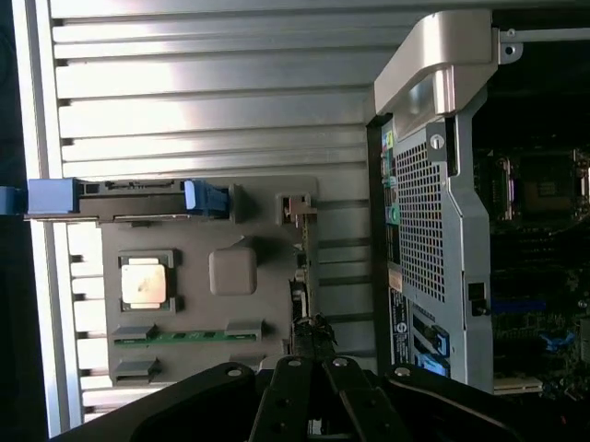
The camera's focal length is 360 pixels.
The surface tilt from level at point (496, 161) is 1 degree.
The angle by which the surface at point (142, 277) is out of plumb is 86 degrees.
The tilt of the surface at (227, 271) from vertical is 90 degrees.
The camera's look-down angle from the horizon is 89 degrees.
